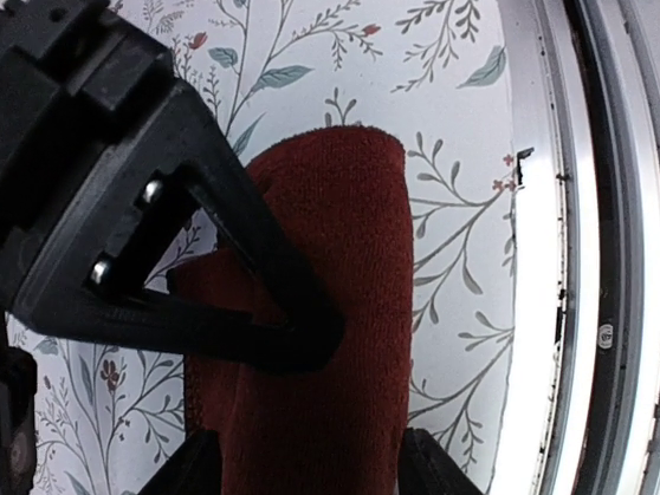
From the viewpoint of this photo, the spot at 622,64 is 0.123 m away.
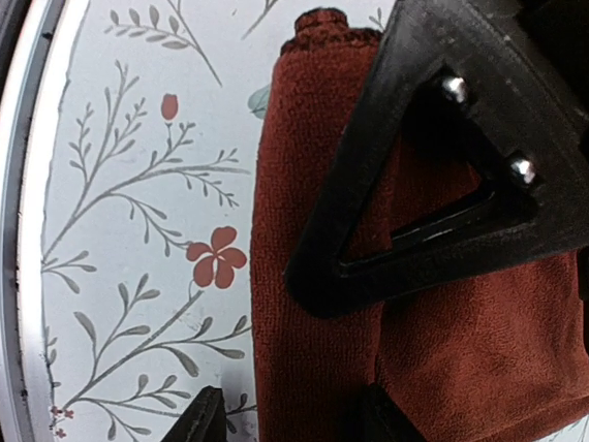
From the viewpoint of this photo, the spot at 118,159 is 0.096 m away.
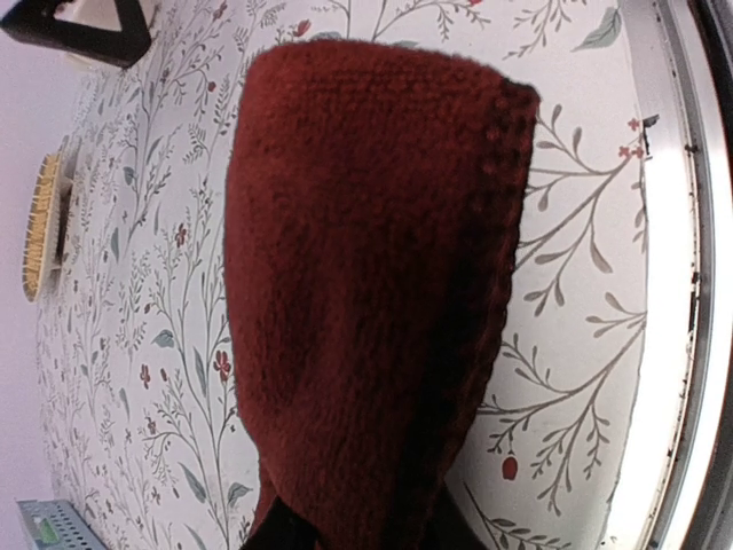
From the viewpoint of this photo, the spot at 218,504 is 0.188 m away.
